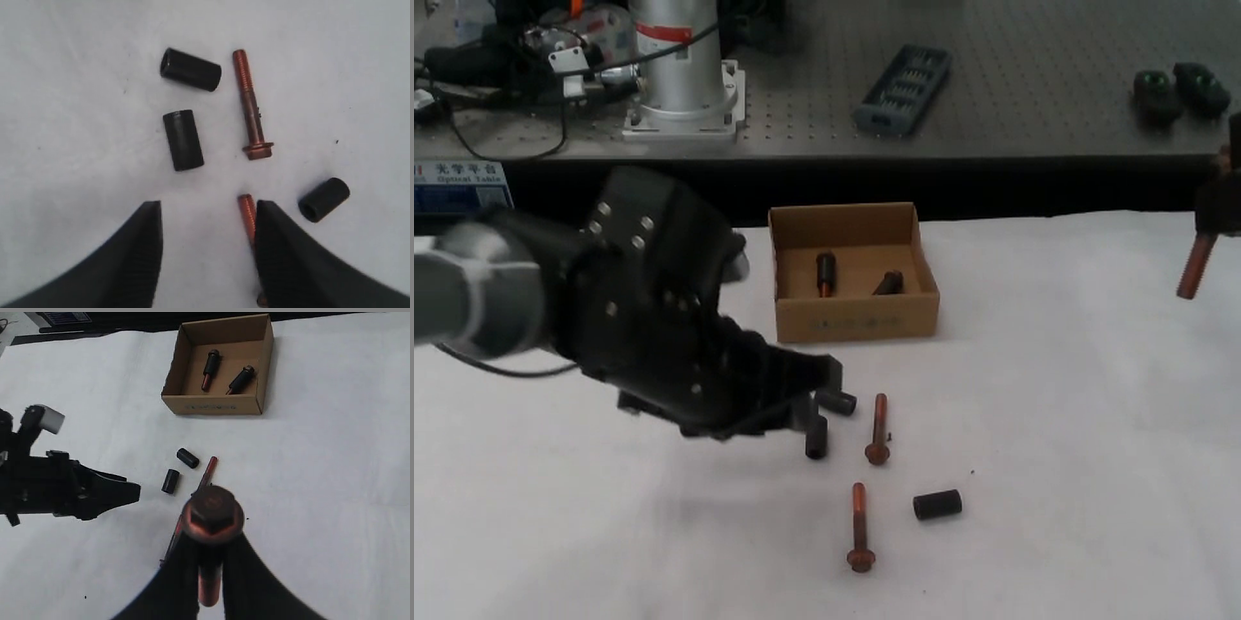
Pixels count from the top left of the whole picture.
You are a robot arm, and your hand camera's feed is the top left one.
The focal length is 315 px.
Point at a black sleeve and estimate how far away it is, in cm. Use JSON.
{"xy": [183, 140], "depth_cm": 17.0}
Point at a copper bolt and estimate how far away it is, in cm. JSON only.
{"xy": [253, 106], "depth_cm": 19.4}
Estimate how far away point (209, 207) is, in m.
0.185
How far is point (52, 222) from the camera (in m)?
0.152
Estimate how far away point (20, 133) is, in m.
0.150
